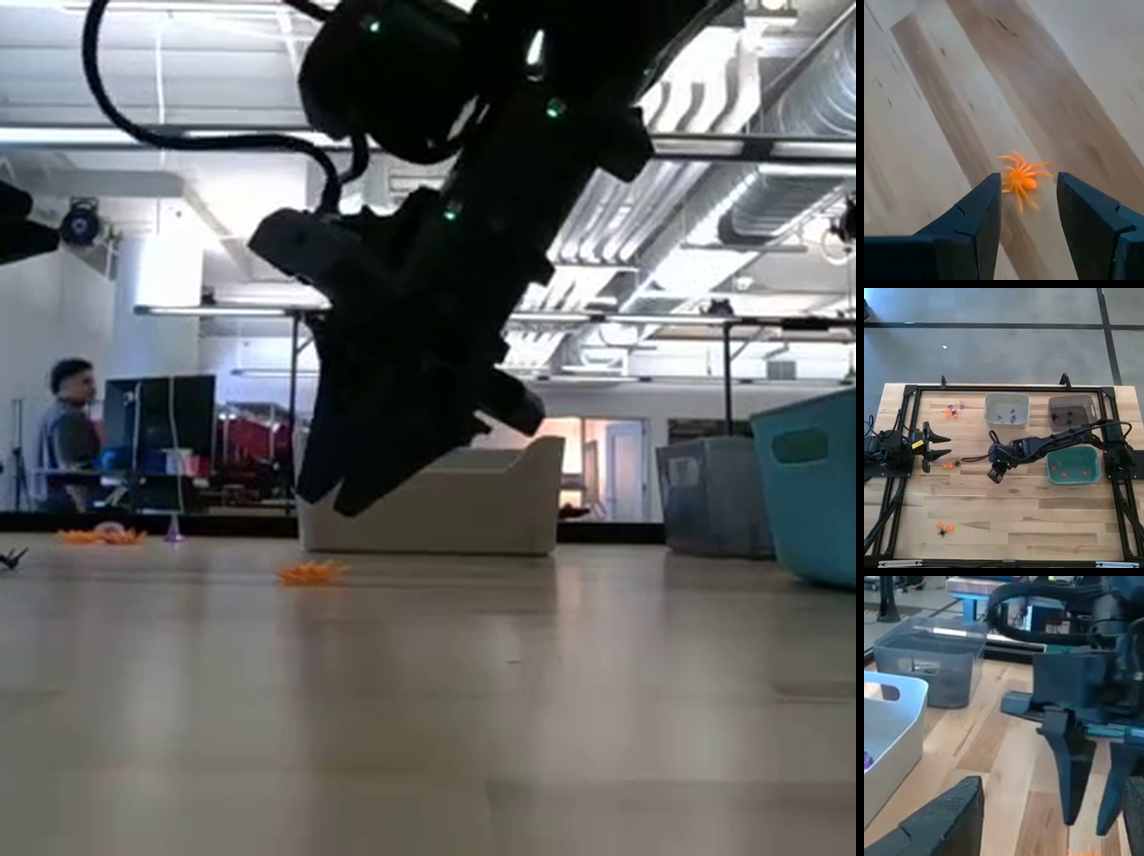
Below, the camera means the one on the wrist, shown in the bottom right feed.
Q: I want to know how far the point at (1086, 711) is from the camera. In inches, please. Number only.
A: 11.0
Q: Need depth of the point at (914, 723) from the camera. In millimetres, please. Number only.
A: 398
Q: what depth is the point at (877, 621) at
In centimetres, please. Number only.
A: 442.6
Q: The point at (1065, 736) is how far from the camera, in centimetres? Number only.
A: 30.2
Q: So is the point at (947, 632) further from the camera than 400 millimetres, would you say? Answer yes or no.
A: yes
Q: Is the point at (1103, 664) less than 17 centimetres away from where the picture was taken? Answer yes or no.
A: no
